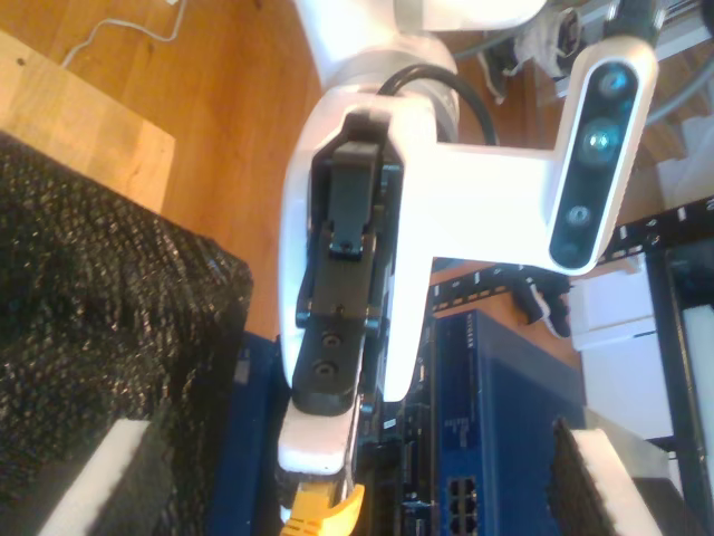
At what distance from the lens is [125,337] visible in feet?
1.867

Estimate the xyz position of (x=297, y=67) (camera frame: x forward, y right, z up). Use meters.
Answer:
(2.561, -0.255, 0.742)

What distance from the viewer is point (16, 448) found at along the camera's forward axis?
483 millimetres

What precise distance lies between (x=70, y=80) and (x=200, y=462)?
1.374 feet

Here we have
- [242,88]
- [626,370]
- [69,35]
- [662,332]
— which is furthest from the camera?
[626,370]

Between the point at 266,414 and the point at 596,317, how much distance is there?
3299 millimetres

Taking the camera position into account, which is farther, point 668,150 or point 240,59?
point 668,150

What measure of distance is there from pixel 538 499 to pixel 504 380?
4.07 inches

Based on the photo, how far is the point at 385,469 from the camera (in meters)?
0.580

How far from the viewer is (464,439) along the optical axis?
0.548 meters

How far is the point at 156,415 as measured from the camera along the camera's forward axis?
1.886ft

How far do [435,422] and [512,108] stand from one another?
145.72 inches

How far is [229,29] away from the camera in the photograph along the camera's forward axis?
7.583 ft

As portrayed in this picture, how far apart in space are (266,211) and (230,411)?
61.92 inches

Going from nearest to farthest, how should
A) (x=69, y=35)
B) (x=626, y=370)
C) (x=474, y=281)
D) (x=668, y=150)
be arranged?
(x=474, y=281) < (x=69, y=35) < (x=626, y=370) < (x=668, y=150)

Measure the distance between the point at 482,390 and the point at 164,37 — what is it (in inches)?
72.39

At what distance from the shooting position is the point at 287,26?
2.582 m

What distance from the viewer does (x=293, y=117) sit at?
247.0 centimetres

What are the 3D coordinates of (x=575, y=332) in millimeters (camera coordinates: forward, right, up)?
(3777, 1161, -369)

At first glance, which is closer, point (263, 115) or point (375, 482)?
point (375, 482)

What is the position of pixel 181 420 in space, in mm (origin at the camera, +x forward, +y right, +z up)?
(595, -160, -135)

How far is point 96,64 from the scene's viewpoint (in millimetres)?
1844

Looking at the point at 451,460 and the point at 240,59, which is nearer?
the point at 451,460
